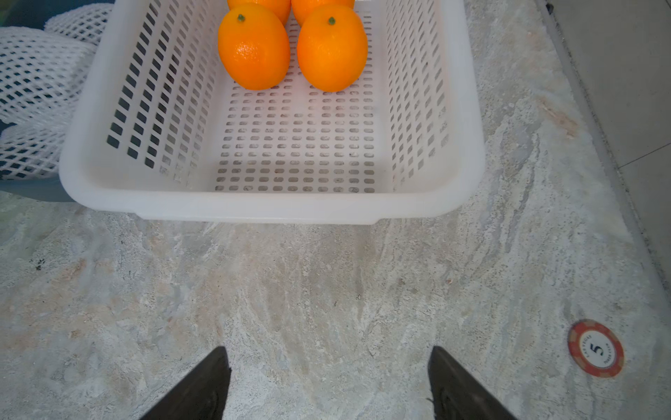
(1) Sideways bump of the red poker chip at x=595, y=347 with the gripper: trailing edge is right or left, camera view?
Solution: left
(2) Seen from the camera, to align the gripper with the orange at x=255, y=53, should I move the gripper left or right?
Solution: left
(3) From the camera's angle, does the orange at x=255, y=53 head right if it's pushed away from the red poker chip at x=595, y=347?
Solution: no
